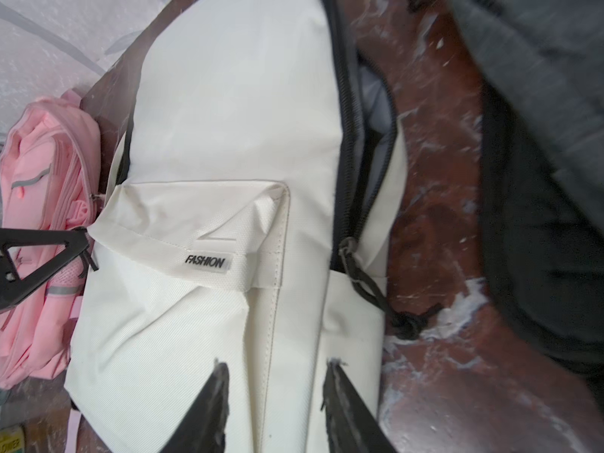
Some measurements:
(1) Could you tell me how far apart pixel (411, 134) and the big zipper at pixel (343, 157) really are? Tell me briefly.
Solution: Around 63 millimetres, point to point.
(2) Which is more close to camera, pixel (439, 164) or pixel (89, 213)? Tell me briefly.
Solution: Pixel (439, 164), I think.
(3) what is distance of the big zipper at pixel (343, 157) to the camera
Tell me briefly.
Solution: About 161 millimetres from the camera.
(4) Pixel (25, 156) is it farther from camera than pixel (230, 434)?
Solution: Yes
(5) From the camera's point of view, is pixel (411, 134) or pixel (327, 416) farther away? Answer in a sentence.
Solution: Pixel (411, 134) is the more distant one.
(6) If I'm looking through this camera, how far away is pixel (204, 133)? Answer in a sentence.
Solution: It's 225 millimetres away.
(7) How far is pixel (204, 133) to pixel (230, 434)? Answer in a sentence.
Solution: They're about 216 millimetres apart.
